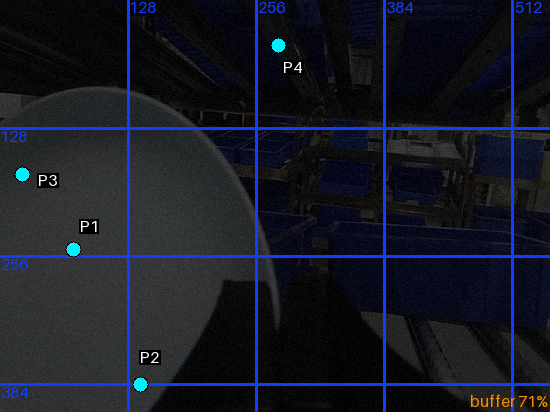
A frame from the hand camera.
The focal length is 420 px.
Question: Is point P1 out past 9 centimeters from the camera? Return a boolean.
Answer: True

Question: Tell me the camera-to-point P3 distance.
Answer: 17.4 centimeters

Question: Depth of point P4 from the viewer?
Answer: 72.6 centimeters

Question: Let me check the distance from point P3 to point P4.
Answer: 61.3 centimeters

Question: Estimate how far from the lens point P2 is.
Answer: 15.5 centimeters

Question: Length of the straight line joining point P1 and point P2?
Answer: 5.8 centimeters

